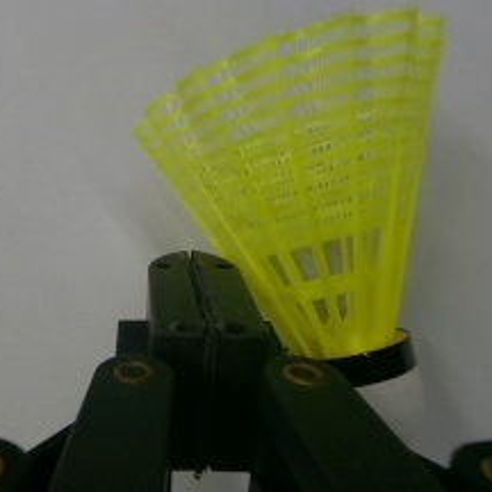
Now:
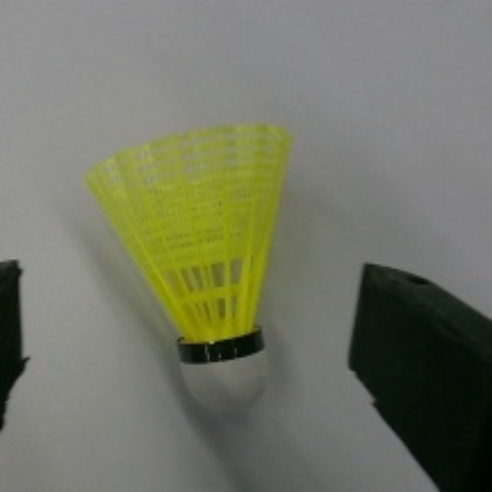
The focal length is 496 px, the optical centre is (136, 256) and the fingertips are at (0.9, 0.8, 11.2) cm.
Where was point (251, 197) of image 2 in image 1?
[394, 131]
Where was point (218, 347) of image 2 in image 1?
[348, 366]
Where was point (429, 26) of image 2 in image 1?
out of view
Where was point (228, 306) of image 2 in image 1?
[362, 301]
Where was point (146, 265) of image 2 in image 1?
[232, 249]
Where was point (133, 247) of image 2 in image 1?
[210, 225]
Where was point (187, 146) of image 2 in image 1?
[291, 53]
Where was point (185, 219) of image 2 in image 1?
[291, 174]
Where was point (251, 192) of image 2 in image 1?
[394, 123]
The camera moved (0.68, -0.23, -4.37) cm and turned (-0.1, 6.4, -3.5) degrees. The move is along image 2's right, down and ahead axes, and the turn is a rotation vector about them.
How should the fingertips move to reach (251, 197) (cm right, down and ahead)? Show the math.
Match in image 1: (394, 131)
Lens distortion: small
With the camera's turn undone = (394, 131) rotated by (0.1, -6.4, 3.5) degrees = (334, 150)
Shift in x = 334 - 251 = 83 px
Pixels from centre = 334 - 136 = 198 px
Depth = (focal length · move right - pixels from centre · move ahead) / shift = (496 · 0.68 - 198 · (-4.37)) / 83 = (337.28 - (-865.26)) / 83 = 1202.54 / 83 = 14.5 cm
Right of the camera = (x - centre x) · depth / focal length = (251 - 136) · 14.5 / 496 = 3.4 cm
Down from the camera = (y - centre y) · depth / focal length = (197 - 256) · 14.5 / 496 = -1.7 cm
Offset = (right, down, depth) - fingertips = (3.4, -1.7, 14.5) - (0.9, 0.8, 11.2) = (2.5, -2.5, 3.3) cm
Is that point where the fingertips would close? no
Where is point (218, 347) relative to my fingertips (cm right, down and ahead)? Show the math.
Match in image 1: (348, 366)
Lens distortion: small
With the camera's turn undone = (348, 366) rotated by (0.1, -6.4, 3.5) degrees = (278, 371)
Shift in x = 278 - 218 = 60 px
Pixels from centre = 278 - 136 = 142 px
Depth = (focal length · move right - pixels from centre · move ahead) / shift = (496 · 0.68 - 142 · (-4.37)) / 60 = (337.28 - (-620.54)) / 60 = 957.82 / 60 = 16.0 cm
Right of the camera = (x - centre x) · depth / focal length = (218 - 136) · 16.0 / 496 = 2.6 cm
Down from the camera = (y - centre y) · depth / focal length = (347 - 256) · 16.0 / 496 = 2.9 cm
Offset = (right, down, depth) - fingertips = (2.6, 2.9, 16.0) - (0.9, 0.8, 11.2) = (1.7, 2.1, 4.8) cm
Is that point where the fingertips would close? no
